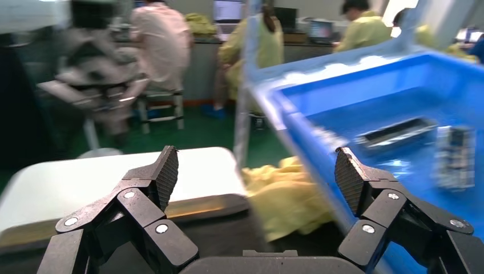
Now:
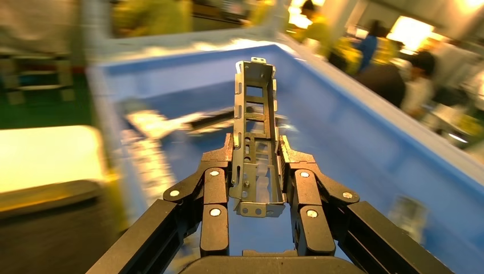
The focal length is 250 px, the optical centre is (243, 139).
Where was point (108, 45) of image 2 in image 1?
[258, 74]
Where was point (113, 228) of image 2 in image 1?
[263, 239]
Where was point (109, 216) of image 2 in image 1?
[260, 227]
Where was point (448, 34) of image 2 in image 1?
out of view
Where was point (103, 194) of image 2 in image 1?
[251, 208]
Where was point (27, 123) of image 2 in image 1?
[153, 148]
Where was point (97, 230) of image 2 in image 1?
[254, 239]
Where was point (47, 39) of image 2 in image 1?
[170, 79]
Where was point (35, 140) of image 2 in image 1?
[189, 159]
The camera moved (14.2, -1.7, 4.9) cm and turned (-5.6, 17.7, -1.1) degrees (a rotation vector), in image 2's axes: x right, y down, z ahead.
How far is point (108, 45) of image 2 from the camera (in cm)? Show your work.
Match in image 1: (258, 74)
Lens distortion: small
With the camera's turn undone = (258, 74) rotated by (5.6, -17.7, 1.1) degrees = (180, 44)
Shift in x = 180 − 108 = 72 px
Pixels from centre = 180 − 243 = -63 px
Depth = (focal length × move right − pixels from centre × move ahead) ÷ shift = (250 × 14.2 − (-63) × 4.9) ÷ 72 = (3550 − (-308.7)) ÷ 72 = 3858.7 ÷ 72 = 53.6 cm
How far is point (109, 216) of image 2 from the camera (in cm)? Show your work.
Match in image 1: (260, 227)
Lens distortion: small
With the camera's turn undone = (260, 227) rotated by (5.6, -17.7, 1.1) degrees = (181, 202)
Shift in x = 181 − 109 = 72 px
Pixels from centre = 181 − 243 = -62 px
Depth = (focal length × move right − pixels from centre × move ahead) ÷ shift = (250 × 14.2 − (-62) × 4.9) ÷ 72 = (3550 − (-303.8)) ÷ 72 = 3853.8 ÷ 72 = 53.5 cm
